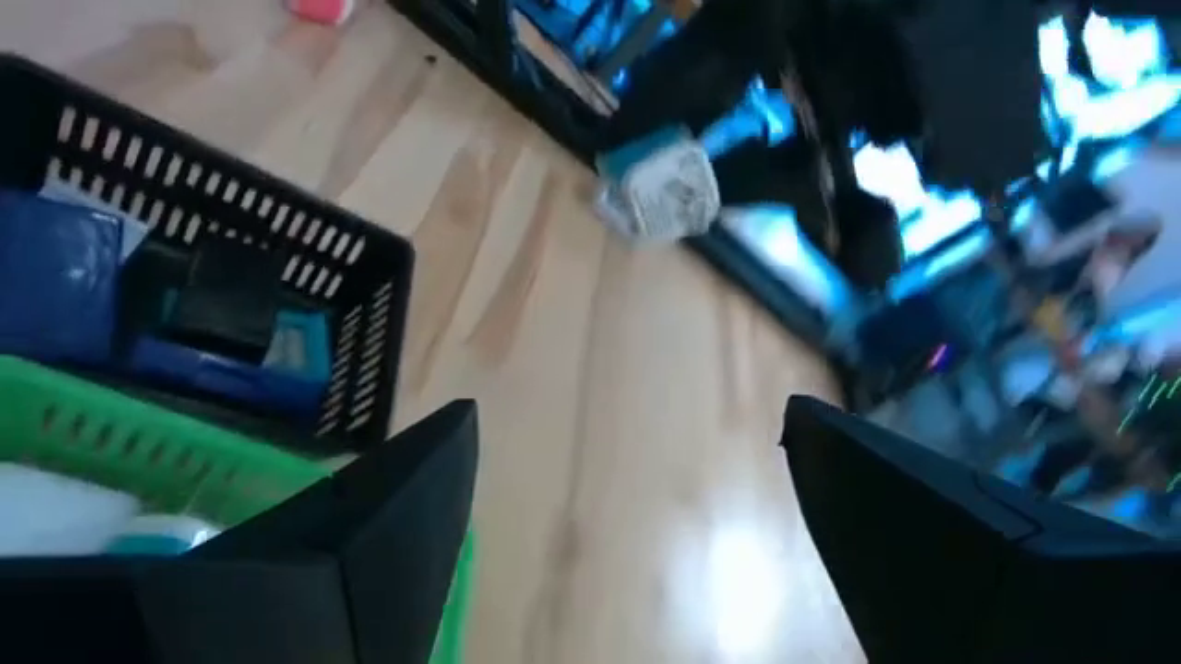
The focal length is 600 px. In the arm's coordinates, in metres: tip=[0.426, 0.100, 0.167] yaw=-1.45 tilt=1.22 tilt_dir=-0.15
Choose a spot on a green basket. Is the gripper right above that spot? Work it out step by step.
Green basket: pixel (87, 434)
Going straight down, the gripper lands at: (318, 663)
Gap right in the image ≈ -0.095 m
Gap up in the image ≈ 0.035 m
Image right, in the arm's axes = (cos(yaw), sin(yaw)) = (cos(-1.45), sin(-1.45)) = (0.121, -0.993)
Image up, in the arm's axes = (-sin(yaw), cos(yaw)) = (0.993, 0.121)
Move = gap right × image right + gap up × image up = -0.095 × (0.121, -0.993) + 0.035 × (0.993, 0.121) = (0.023, 0.099) m
Goal = tip + move = (0.426, 0.100) + (0.023, 0.099) = (0.449, 0.199) m
Distance to move = √(0.023² + 0.099²) = 0.102 m
Lined up (within 0.02 m)? 0.102 ≥ 0.02, so no
